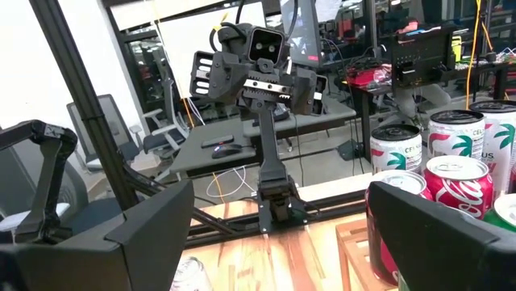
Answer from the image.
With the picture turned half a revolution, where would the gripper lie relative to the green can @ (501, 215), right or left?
right

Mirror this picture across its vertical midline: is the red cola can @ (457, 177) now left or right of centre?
left

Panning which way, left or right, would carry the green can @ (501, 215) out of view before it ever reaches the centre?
left

